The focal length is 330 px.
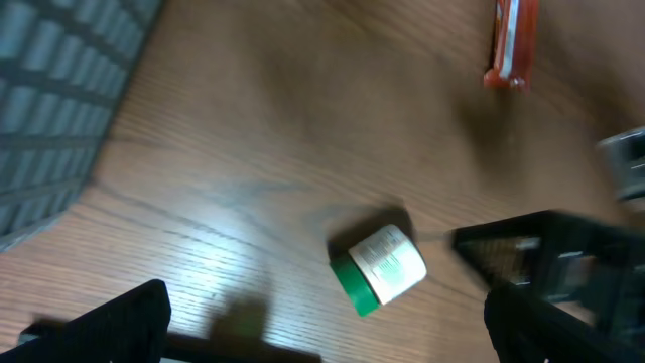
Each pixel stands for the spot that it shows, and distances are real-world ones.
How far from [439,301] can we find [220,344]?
0.870ft

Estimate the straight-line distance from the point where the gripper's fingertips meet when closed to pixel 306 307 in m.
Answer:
0.303

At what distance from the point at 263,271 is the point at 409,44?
1.003 feet

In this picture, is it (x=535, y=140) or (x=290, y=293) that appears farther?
(x=535, y=140)

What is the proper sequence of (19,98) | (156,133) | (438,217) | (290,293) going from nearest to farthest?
(19,98) < (156,133) < (290,293) < (438,217)

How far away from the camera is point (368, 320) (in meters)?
0.391

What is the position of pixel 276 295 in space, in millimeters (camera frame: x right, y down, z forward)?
(-55, 128, 369)

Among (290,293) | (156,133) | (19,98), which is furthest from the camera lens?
(290,293)

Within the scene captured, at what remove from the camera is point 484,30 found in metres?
0.388

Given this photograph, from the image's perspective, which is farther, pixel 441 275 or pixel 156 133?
pixel 441 275

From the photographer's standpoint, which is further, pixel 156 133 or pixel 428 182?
pixel 428 182

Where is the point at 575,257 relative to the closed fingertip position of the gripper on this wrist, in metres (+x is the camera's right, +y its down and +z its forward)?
(0.128, 0.005, 0.069)

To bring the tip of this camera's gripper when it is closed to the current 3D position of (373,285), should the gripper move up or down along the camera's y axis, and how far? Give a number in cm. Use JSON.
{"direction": "down", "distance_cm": 6.4}

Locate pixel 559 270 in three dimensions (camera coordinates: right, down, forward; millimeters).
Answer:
(117, 44, 161)

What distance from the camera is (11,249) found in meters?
0.317

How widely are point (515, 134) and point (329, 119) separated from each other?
0.782ft

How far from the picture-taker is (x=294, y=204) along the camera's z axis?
0.365 metres

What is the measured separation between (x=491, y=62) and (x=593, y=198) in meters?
0.235

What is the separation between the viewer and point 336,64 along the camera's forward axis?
36.0cm

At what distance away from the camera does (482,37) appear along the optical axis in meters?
0.389

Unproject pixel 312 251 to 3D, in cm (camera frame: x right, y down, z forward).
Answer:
(-1.4, 7.9, 37.3)

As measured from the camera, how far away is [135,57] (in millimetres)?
291

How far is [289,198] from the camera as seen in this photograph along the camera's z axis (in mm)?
363

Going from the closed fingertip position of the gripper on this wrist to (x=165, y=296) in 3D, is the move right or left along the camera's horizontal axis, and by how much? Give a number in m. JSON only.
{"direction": "left", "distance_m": 0.046}

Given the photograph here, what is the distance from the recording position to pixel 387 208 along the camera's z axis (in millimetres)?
385

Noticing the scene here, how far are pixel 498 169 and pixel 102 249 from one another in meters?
0.459

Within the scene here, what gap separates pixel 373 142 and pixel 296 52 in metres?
0.129
